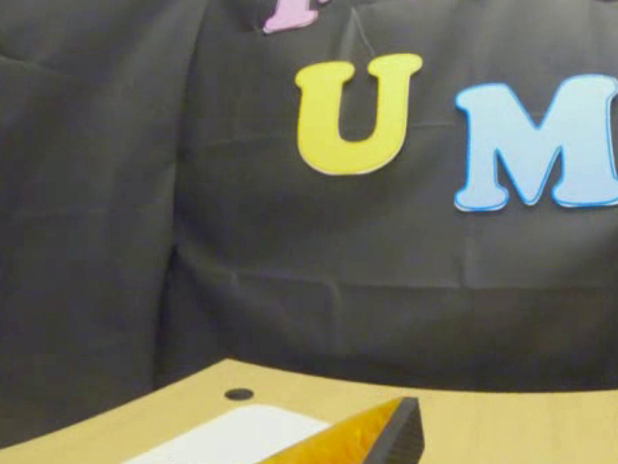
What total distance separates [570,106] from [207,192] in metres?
1.176

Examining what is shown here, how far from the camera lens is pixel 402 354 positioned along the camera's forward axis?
110.7 centimetres

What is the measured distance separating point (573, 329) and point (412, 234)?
1.620 ft

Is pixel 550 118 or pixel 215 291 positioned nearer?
pixel 550 118

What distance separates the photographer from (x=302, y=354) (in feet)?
4.235

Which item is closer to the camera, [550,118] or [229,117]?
[550,118]

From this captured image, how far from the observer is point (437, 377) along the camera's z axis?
106.5 cm

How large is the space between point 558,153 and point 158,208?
1.349m

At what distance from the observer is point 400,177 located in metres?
1.092

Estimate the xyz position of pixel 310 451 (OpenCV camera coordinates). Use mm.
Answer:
(-8, 74, 117)

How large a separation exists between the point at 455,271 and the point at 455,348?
0.232 m

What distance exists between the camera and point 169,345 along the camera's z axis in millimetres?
1630

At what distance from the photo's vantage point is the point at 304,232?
1.253m

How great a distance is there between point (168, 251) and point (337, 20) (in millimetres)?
1071

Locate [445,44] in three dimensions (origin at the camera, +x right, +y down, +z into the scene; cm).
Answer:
(34.0, -59.5, 105.5)

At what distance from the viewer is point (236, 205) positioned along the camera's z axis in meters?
1.395

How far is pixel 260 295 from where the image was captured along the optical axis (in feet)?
4.450

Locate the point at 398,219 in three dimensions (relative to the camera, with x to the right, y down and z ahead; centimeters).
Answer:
(23.3, -3.7, 109.4)

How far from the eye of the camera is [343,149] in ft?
3.922

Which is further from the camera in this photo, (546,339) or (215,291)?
(215,291)

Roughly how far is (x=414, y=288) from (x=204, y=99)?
3.509 ft
